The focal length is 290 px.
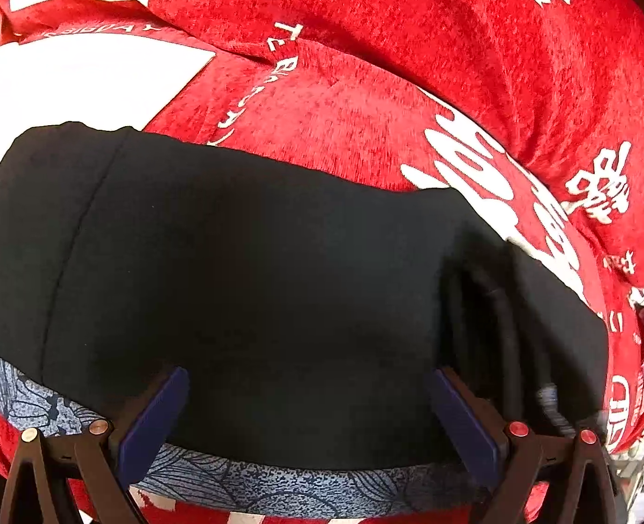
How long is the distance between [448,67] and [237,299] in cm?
34.5

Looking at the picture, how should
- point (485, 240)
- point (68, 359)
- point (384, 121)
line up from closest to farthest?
point (68, 359) → point (485, 240) → point (384, 121)

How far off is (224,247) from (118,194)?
2.59 inches

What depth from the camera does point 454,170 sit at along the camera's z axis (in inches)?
10.17

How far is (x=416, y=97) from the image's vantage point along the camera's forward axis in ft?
0.98

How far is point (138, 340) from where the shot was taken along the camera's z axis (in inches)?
4.16

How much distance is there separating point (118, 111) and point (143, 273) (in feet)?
0.53

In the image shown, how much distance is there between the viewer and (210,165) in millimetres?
144

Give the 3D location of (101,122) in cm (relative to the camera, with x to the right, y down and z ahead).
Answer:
(-17.1, -11.6, 15.7)

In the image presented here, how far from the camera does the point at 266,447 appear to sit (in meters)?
0.11

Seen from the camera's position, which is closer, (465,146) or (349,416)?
(349,416)

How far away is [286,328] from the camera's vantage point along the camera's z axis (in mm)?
129

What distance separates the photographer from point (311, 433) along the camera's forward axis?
0.376ft

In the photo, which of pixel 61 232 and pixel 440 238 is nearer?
pixel 61 232

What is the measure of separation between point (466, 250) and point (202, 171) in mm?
165

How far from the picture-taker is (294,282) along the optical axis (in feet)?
0.45

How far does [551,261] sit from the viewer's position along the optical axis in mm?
273

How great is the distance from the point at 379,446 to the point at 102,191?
0.20 meters

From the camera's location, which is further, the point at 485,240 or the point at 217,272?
the point at 485,240

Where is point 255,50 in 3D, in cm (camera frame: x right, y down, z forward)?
(-7.1, -24.7, 26.0)

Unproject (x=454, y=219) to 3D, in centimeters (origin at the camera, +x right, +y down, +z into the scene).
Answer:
(8.8, -2.9, 17.6)

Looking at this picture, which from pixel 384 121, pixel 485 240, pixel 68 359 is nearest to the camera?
pixel 68 359

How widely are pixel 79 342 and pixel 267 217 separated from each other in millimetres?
115
